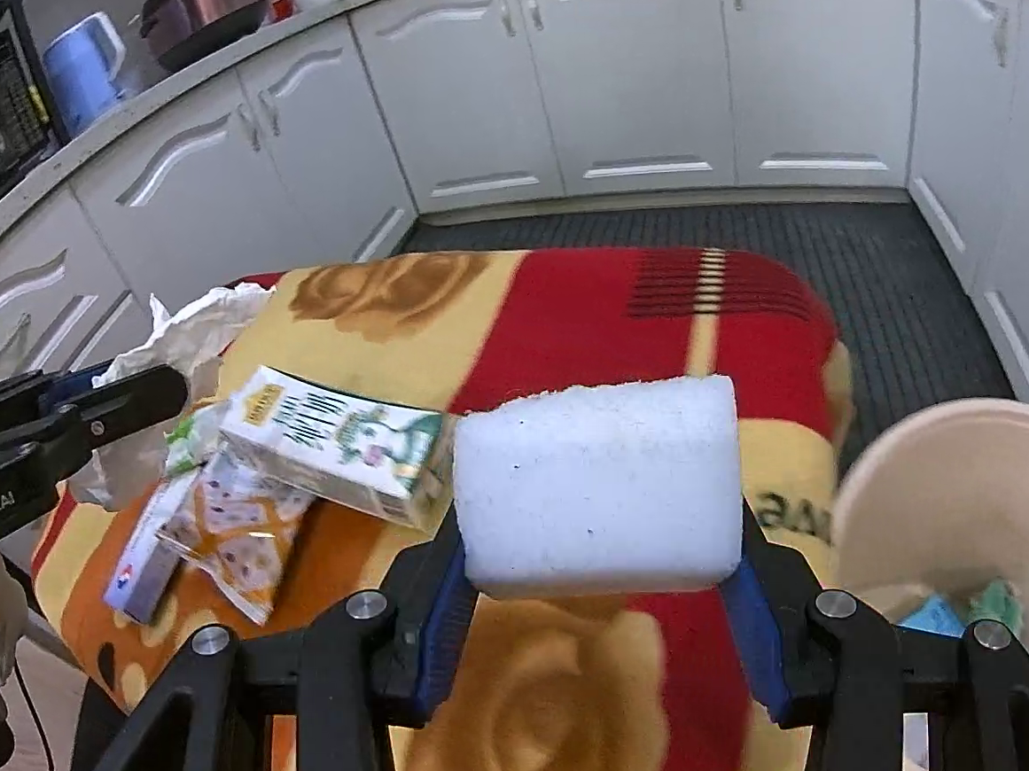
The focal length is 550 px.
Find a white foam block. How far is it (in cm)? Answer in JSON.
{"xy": [598, 486], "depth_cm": 9.6}
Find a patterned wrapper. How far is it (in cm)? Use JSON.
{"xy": [243, 534], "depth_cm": 21.7}
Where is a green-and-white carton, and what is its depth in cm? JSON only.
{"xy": [337, 446], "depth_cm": 23.0}
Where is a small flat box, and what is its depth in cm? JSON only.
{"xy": [144, 571], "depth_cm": 21.5}
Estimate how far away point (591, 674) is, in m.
0.183
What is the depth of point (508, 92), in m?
1.239
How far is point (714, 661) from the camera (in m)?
0.178
